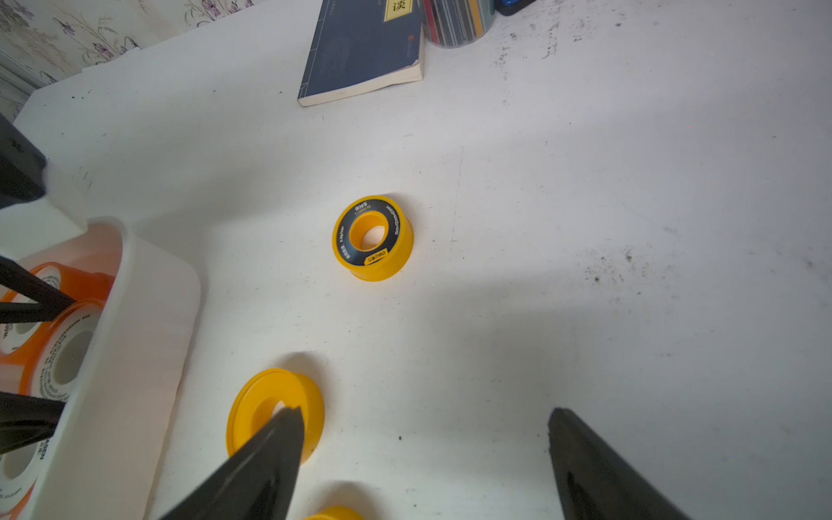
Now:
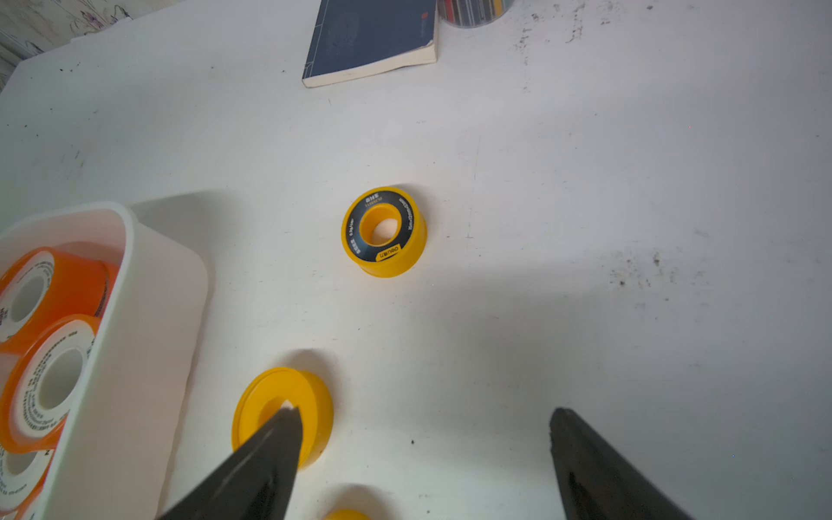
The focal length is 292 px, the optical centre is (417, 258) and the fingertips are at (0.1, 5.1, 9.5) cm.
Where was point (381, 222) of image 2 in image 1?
[369, 228]
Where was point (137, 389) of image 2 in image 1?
[131, 394]
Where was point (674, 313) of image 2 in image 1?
[647, 306]
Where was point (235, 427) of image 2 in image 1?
[229, 428]
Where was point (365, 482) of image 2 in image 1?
[354, 479]
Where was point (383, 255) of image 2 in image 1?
[371, 259]
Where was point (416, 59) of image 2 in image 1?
[403, 78]
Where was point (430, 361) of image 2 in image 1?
[417, 360]
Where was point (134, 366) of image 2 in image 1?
[128, 372]
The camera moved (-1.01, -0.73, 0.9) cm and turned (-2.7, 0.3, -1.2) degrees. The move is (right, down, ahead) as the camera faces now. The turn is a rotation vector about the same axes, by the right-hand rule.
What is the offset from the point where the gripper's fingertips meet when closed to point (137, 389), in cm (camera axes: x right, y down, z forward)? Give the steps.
Match in image 1: (131, 394)
Lens distortion: small
Without the rotation = (131, 394) rotated by (2.7, -0.3, 1.2) degrees = (131, 372)
Disparity in y = 372 - 389 = -17 px
Pixels from centre = 372 - 258 = 114 px
Depth = (focal length · move down - pixels from centre · move ahead) / disparity = (292 · (-0.73) - 114 · 0.9) / (-17) = (-213.16 - 102.6) / (-17) = -315.76 / (-17) = 18.6 cm
Right of the camera ≈ -18.0 cm
Down from the camera ≈ 7.8 cm
Offset = (right, down, depth) - fingertips = (-18.0, 7.8, 18.6) - (0.1, 5.1, 9.5) = (-18.1, 2.7, 9.1) cm
Between the fingers? no
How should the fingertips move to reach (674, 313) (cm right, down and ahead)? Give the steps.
Match in image 1: (647, 306)
Lens distortion: small
Without the rotation = (647, 306) rotated by (2.7, -0.3, 1.2) degrees = (642, 297)
Disparity in x = 642 - 674 = -32 px
Pixels from centre = 642 - 417 = 225 px
Depth = (focal length · move right - pixels from centre · move ahead) / disparity = (292 · (-1.01) - 225 · 0.9) / (-32) = (-294.92 - 202.5) / (-32) = -497.42 / (-32) = 15.5 cm
Right of the camera ≈ 13.7 cm
Down from the camera ≈ 2.7 cm
Offset = (right, down, depth) - fingertips = (13.7, 2.7, 15.5) - (0.1, 5.1, 9.5) = (13.6, -2.4, 6.0) cm
Between the fingers? no
